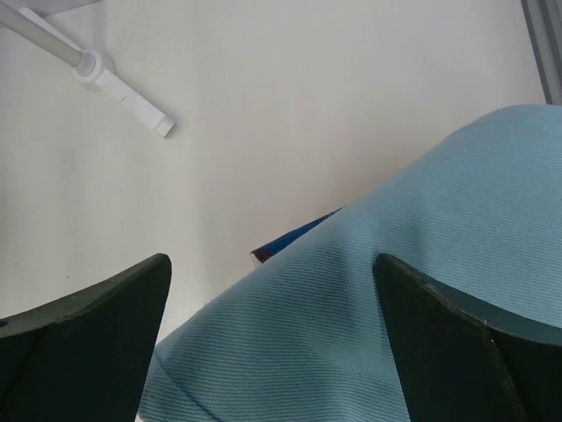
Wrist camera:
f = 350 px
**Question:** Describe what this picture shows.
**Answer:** A piece of light blue fabric lies between two dark gripper fingers, with a pale surface behind it and part of a white pole-like frame at the upper left.

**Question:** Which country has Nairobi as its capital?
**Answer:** Kenya

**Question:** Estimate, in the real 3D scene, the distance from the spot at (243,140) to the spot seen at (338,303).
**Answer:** 36.1 cm.

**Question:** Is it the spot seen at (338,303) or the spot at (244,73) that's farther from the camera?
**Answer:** The spot at (244,73).

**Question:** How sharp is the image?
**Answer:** Somewhat soft and slightly blurry

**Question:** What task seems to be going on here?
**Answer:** Handling a piece of fabric

